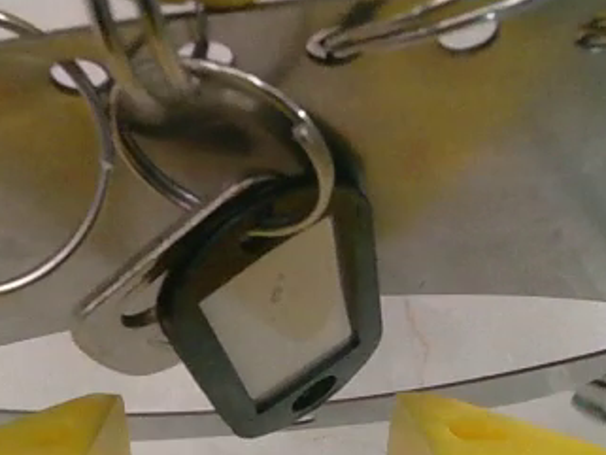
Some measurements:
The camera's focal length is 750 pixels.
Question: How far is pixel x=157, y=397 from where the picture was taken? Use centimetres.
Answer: 21.8

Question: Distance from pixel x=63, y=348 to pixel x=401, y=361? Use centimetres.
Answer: 10.1

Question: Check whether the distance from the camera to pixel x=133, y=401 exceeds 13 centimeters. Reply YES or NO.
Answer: YES.

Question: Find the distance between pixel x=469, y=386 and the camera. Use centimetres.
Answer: 21.3

